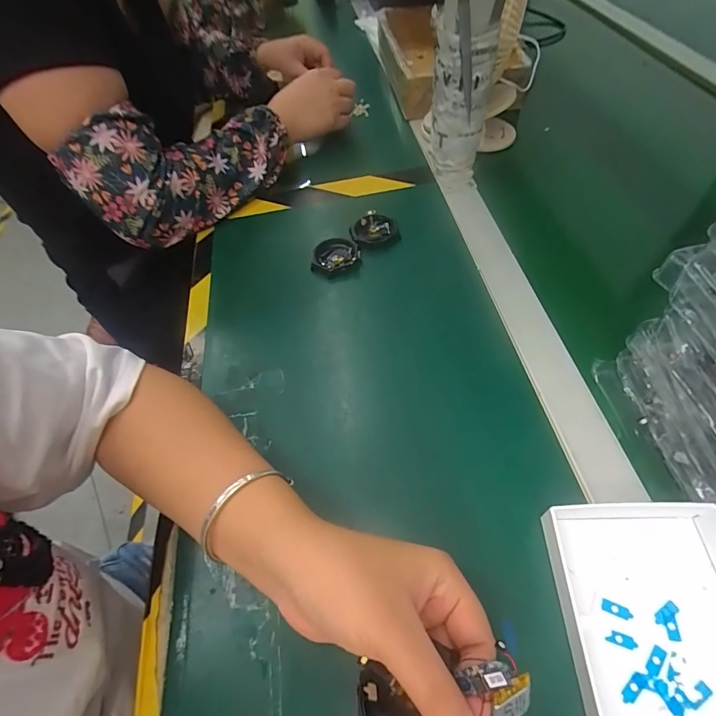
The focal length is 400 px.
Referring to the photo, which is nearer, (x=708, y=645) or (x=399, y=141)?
(x=708, y=645)

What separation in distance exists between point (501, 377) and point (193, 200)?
17.40 inches

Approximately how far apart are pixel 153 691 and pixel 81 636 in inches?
2.14

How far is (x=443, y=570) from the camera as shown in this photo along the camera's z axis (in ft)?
0.696

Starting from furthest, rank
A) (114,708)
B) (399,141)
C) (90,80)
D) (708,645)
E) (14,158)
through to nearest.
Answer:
(399,141) → (14,158) → (90,80) → (114,708) → (708,645)

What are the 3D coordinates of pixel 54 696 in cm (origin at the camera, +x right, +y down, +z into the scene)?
(-15.6, 17.4, 20.8)

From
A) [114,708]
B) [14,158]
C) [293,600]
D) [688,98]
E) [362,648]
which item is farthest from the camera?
[688,98]

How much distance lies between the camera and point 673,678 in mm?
221

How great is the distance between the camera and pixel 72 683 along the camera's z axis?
8.55 inches

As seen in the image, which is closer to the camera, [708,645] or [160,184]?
[708,645]

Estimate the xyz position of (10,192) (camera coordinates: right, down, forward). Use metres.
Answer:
(-0.442, -0.210, 0.513)

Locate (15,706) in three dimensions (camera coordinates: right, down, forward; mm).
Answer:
(-164, 167, 194)

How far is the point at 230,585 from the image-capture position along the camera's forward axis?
0.268 m

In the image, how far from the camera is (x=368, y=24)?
787 millimetres

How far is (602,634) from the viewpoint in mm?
235

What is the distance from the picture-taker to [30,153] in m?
0.431

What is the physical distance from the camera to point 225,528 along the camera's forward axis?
0.726ft

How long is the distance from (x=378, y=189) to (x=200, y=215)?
217 millimetres

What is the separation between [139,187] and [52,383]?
26.1 centimetres

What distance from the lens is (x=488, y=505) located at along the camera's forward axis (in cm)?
59.4

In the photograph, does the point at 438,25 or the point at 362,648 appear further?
the point at 438,25

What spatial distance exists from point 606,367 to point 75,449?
15.89 inches

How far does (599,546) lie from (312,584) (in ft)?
0.621
